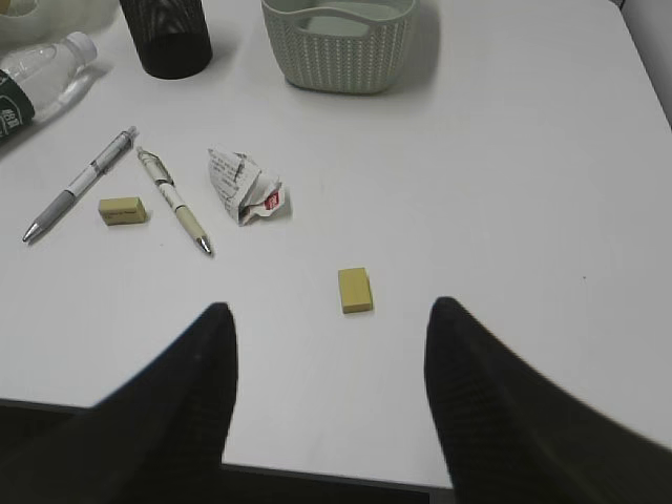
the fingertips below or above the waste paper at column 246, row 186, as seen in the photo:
below
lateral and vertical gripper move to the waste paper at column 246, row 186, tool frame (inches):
2.6 left / 2.6 down
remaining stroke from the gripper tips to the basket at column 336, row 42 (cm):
40.4
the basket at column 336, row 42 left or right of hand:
right
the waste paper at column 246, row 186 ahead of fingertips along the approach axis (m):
0.300
